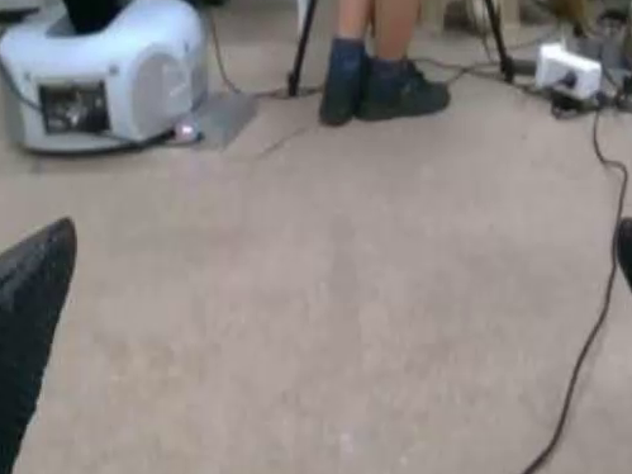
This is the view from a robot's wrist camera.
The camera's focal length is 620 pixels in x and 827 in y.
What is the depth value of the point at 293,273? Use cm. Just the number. 115.8
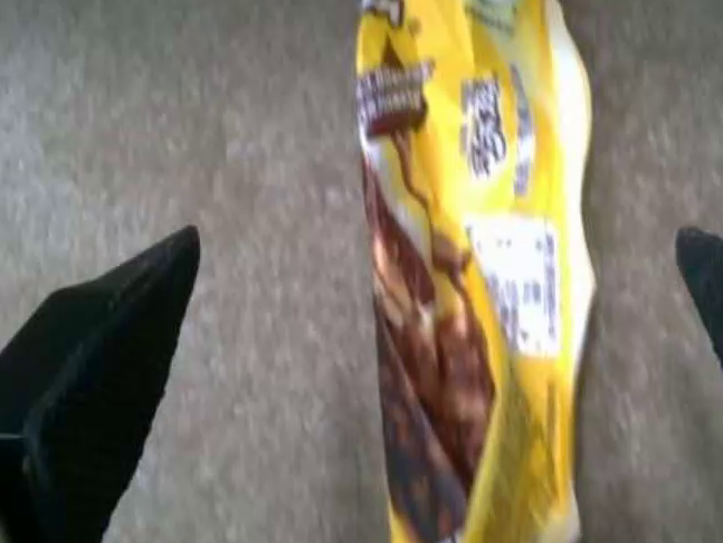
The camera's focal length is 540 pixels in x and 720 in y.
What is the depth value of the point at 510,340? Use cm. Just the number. 15.5
